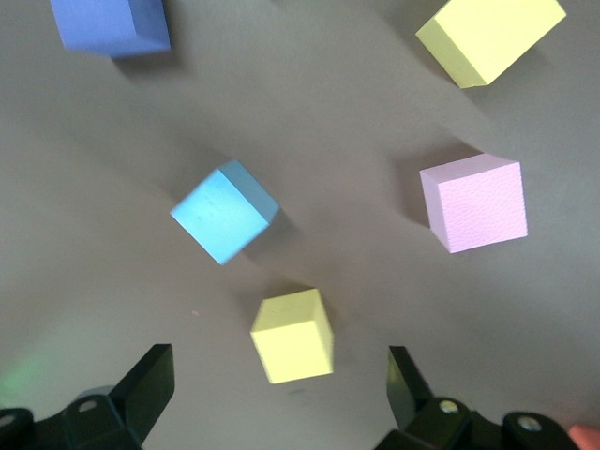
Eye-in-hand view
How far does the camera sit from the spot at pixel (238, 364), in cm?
42.5cm.

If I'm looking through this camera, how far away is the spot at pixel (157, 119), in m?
0.342m.

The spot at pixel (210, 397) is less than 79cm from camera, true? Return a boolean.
true

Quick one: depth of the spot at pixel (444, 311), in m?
Roughly 0.380m.

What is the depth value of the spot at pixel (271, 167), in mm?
Approximately 348mm.

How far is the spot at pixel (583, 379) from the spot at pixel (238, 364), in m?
Approximately 0.381m.

